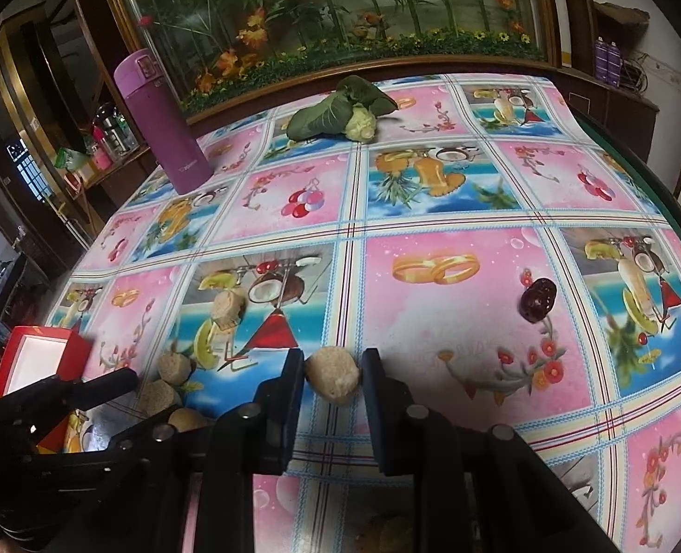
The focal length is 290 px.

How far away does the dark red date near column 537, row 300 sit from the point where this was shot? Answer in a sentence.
From the viewpoint of this photo, the dark red date near column 537, row 300 is 12.1 cm away.
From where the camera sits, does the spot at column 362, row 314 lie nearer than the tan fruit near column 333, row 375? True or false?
False
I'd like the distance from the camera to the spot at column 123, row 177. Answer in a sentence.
The spot at column 123, row 177 is at a depth of 115.8 cm.
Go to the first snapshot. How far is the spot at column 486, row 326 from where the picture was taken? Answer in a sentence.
The depth at the spot at column 486, row 326 is 13.5 cm.
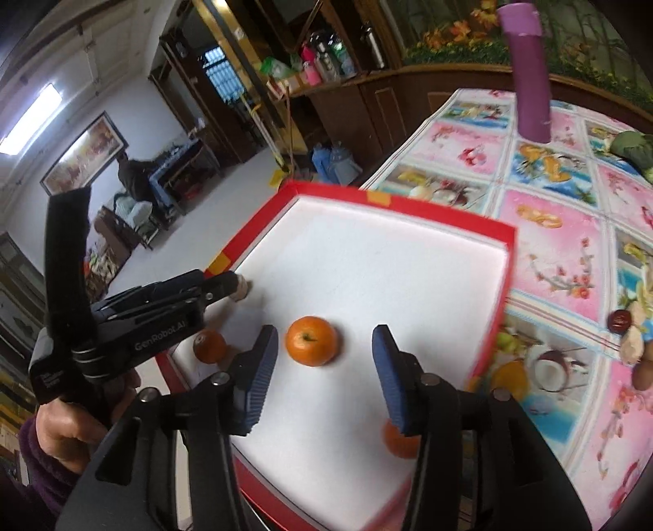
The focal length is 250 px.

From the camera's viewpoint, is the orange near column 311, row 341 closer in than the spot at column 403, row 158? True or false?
True
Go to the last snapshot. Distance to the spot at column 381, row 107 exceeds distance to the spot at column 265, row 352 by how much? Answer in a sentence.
The depth of the spot at column 381, row 107 minus the depth of the spot at column 265, row 352 comes out to 108.7 cm.
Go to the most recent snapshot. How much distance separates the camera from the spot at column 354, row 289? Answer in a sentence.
The range from the camera to the spot at column 354, row 289 is 20.5 cm.
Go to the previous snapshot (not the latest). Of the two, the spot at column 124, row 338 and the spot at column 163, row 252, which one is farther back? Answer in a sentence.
Of the two, the spot at column 124, row 338 and the spot at column 163, row 252, the farther is the spot at column 163, row 252.
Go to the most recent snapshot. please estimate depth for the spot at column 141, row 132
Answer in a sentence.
The depth at the spot at column 141, row 132 is 311.7 cm.
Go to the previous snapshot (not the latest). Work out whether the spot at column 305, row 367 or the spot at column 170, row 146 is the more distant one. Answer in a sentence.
Of the spot at column 305, row 367 and the spot at column 170, row 146, the more remote from the camera is the spot at column 170, row 146.
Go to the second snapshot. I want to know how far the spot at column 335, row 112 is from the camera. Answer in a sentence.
The estimated depth of the spot at column 335, row 112 from the camera is 135.3 cm.
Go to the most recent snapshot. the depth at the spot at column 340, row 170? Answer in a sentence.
The distance between the camera and the spot at column 340, row 170 comes out to 152.1 cm.
